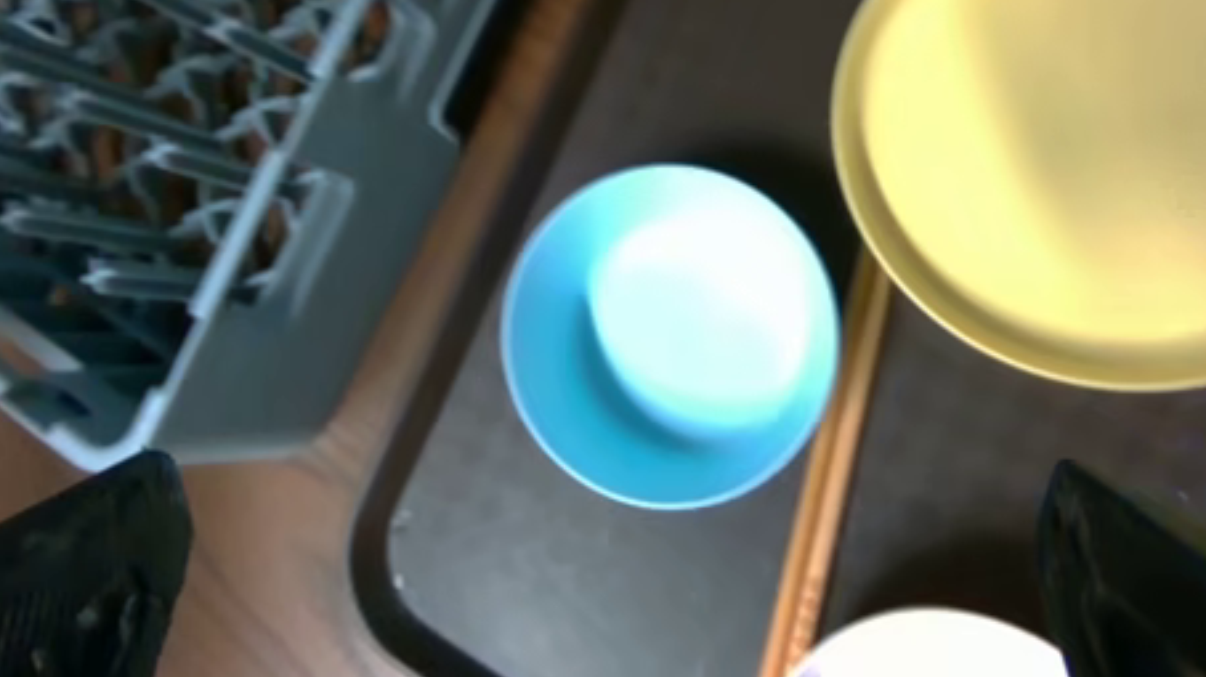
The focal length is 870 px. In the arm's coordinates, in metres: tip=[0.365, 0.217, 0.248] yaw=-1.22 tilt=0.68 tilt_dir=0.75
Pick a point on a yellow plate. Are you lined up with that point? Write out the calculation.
Yellow plate: at (1135, 115)
Spot straight below the gripper: (788, 432)
Error right in the image ≈ 0.124 m
Error up in the image ≈ 0.113 m
Image right, in the arm's axes = (cos(yaw), sin(yaw)) = (cos(-1.22), sin(-1.22)) = (0.344, -0.939)
Image up, in the arm's axes = (-sin(yaw), cos(yaw)) = (0.939, 0.344)
Move = error right × image right + error up × image up = 0.124 × (0.344, -0.939) + 0.113 × (0.939, 0.344) = (0.149, -0.078) m
Target = tip + move = (0.365, 0.217) + (0.149, -0.078) = (0.514, 0.139) m
Distance to move = √(0.149² + (-0.078)²) = 0.168 m
Lined up (within 0.02 m)? 0.168 ≥ 0.02, so no
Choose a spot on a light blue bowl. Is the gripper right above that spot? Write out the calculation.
Light blue bowl: at (652, 434)
Spot straight below the gripper: (788, 432)
Error right in the image ≈ -0.055 m
Error up in the image ≈ -0.003 m
Image right, in the arm's axes = (cos(yaw), sin(yaw)) = (cos(-1.22), sin(-1.22)) = (0.344, -0.939)
Image up, in the arm's axes = (-sin(yaw), cos(yaw)) = (0.939, 0.344)
Move = error right × image right + error up × image up = -0.055 × (0.344, -0.939) + (-0.003) × (0.939, 0.344) = (-0.022, 0.051) m
Target = tip + move = (0.365, 0.217) + (-0.022, 0.051) = (0.343, 0.268) m
Distance to move = √((-0.022)² + 0.051²) = 0.056 m
Lined up (within 0.02 m)? 0.056 ≥ 0.02, so no
